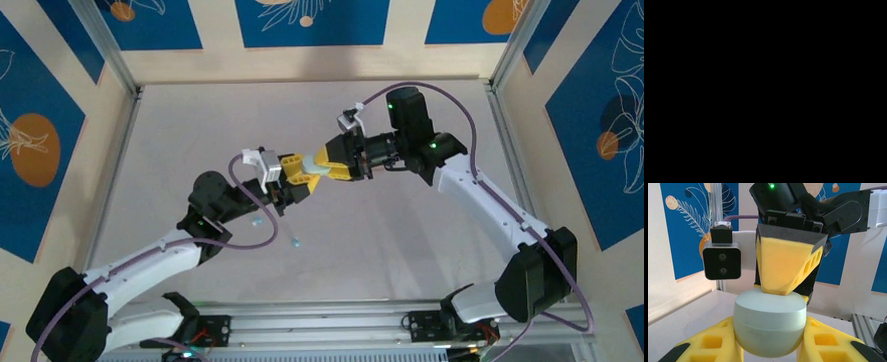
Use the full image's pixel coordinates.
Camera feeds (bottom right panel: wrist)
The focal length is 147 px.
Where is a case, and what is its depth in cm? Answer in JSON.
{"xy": [769, 326], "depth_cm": 6.5}
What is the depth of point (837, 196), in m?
0.201
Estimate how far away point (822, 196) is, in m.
0.601
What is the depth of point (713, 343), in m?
0.070
